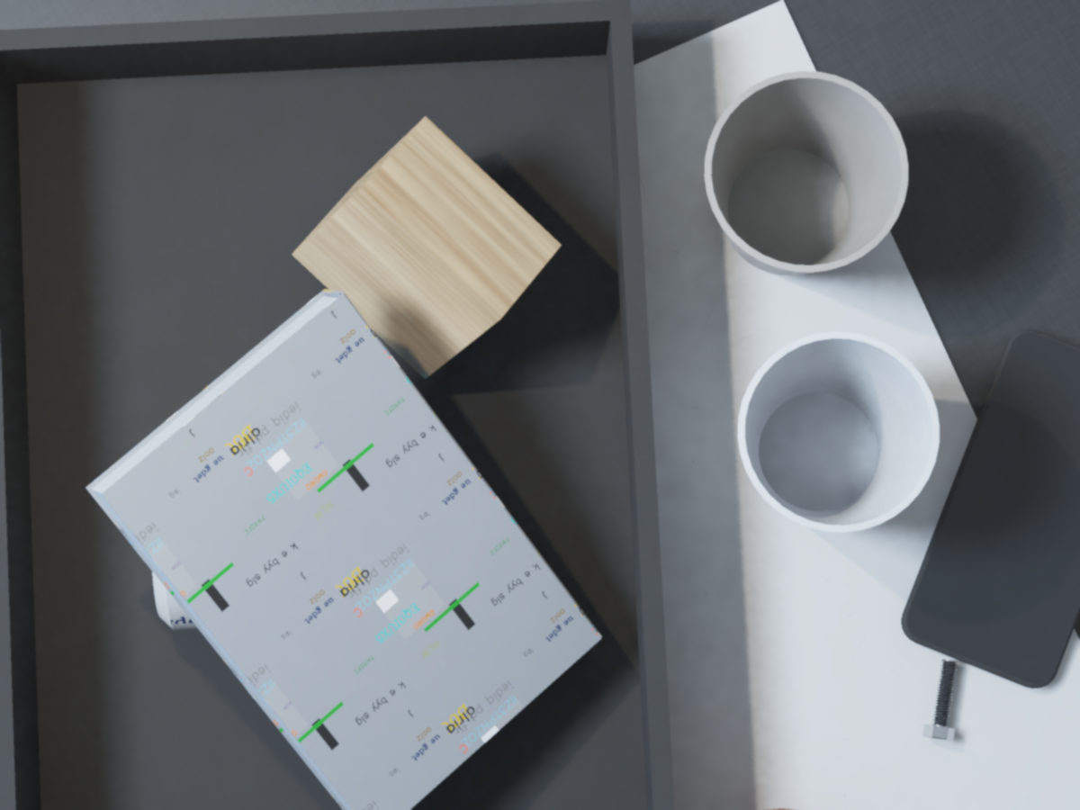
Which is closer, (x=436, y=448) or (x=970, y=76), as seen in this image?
(x=436, y=448)

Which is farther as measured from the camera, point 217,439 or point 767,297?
point 767,297

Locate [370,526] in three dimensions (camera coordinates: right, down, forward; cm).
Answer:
(-7.5, 5.4, 137.5)

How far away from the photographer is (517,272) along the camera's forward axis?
139.7 cm

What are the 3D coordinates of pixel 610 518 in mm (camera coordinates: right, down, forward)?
(33, 53, 1467)

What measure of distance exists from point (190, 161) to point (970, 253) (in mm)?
373

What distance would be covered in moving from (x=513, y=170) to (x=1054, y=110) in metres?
0.260

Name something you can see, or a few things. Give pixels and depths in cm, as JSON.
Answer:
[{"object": "book", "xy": [346, 559], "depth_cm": 137.2}, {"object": "phone", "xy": [1010, 525], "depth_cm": 146.2}]

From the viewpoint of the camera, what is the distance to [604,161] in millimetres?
1485

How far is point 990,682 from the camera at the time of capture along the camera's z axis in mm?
1462

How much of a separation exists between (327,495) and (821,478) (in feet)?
0.812

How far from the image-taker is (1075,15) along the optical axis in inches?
59.01

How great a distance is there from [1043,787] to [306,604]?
1.184ft

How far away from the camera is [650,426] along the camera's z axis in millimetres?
1399

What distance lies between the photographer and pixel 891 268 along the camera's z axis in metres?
1.483

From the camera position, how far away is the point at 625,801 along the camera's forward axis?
1.453 m

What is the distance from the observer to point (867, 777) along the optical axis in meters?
1.457
